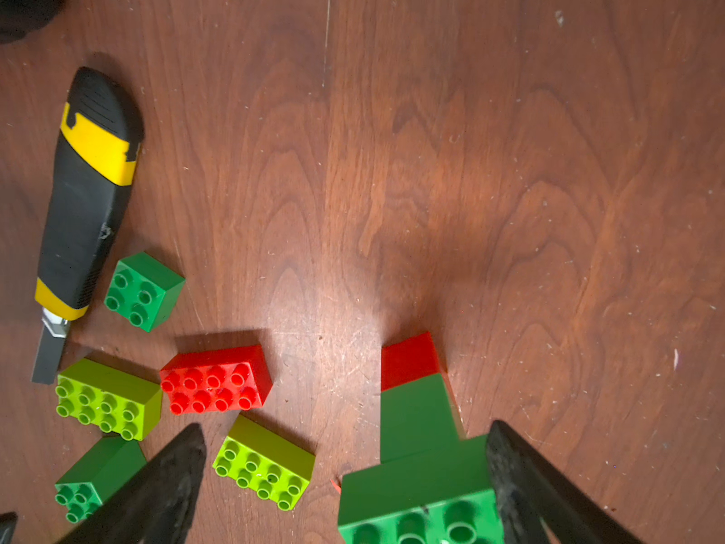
Does the point at (x=638, y=522) lie beyond 11 centimeters of the camera?
=> Yes.
Tell me the distance from the viewpoint to the point at (x=302, y=266). A rough figure will do.
=> Roughly 18 centimeters.
Could you work out the distance between the point at (x=374, y=451) and the point at (x=456, y=441)? A rough figure will do.
=> Roughly 12 centimeters.
Estimate how far from the lens the point at (x=374, y=451) is. A rough figure will do.
=> Roughly 22 centimeters.
Please tell me the depth of the point at (x=330, y=223) as seen from the camera. A rough figure will do.
=> Roughly 17 centimeters.
From where this photo was taken, how far away is the point at (x=456, y=441)? A rough figure will do.
=> Roughly 12 centimeters.
How far away from the viewer does the point at (x=127, y=270) sit? A rough figure will do.
=> Roughly 17 centimeters.
Is the point at (x=581, y=201) out past 30 centimeters from the camera?
=> No.
